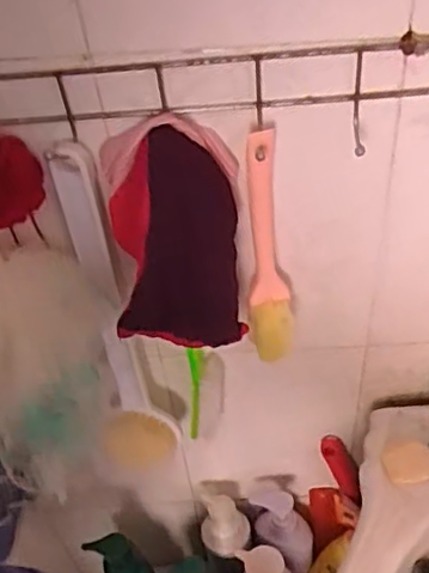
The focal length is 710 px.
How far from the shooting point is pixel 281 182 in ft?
1.716

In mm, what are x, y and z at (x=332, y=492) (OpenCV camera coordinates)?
(147, 255, 843)

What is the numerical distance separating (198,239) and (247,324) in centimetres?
9.0

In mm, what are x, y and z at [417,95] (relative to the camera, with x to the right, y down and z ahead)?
(131, -119, 469)

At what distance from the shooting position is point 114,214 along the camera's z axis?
0.514 meters

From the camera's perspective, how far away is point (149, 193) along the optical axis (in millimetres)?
505

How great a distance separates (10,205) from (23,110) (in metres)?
0.065

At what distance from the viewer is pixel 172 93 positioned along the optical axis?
1.560ft

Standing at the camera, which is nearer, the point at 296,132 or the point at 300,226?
the point at 296,132

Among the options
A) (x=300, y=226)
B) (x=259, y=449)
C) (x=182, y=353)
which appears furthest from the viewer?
(x=259, y=449)

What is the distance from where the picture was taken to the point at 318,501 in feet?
2.773

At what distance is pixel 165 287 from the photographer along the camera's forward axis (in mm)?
540

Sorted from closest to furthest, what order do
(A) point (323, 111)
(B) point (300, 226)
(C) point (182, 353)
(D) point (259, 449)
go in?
(A) point (323, 111), (B) point (300, 226), (C) point (182, 353), (D) point (259, 449)

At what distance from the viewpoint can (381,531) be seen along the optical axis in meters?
0.614

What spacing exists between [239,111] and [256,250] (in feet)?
0.343

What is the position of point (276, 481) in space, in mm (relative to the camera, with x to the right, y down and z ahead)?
(75, 235, 824)

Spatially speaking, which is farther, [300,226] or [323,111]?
[300,226]

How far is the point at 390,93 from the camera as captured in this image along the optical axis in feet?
1.539

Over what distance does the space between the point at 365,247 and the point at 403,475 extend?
219mm

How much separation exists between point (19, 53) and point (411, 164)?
0.265m

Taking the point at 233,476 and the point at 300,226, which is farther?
the point at 233,476

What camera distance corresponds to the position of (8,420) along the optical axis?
53.9cm

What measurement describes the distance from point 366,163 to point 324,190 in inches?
1.43
